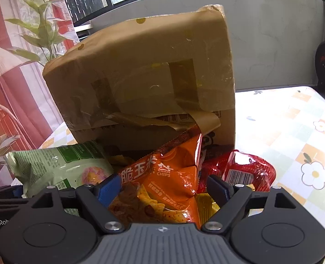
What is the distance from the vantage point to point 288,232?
1.67 inches

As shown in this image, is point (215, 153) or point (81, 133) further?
point (81, 133)

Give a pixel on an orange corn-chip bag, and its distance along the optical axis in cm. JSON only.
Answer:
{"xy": [162, 183], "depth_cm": 12.5}

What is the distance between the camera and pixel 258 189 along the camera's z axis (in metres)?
0.19

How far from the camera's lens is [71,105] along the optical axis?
0.834 ft

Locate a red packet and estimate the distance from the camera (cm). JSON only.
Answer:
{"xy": [242, 172], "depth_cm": 20.3}

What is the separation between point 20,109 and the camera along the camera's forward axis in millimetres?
460

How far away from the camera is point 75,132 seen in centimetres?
29.4

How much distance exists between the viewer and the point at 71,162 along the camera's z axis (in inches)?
6.51

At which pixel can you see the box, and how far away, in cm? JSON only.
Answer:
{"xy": [146, 76], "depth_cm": 20.0}

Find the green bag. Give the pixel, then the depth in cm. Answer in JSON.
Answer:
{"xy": [57, 167], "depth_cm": 16.7}

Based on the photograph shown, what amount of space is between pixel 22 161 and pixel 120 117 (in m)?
0.15

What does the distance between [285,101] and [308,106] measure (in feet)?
0.22

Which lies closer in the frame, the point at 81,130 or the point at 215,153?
the point at 215,153

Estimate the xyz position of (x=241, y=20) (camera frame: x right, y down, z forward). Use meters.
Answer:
(0.637, -0.914, 1.062)

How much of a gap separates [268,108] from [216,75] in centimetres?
25.0

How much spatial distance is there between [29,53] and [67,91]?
1.665 feet

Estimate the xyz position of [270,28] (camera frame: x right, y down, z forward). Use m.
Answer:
(0.913, -0.888, 1.033)

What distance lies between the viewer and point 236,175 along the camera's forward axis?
203 millimetres

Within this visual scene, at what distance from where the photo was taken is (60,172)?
0.539 feet

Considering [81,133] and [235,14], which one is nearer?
[81,133]
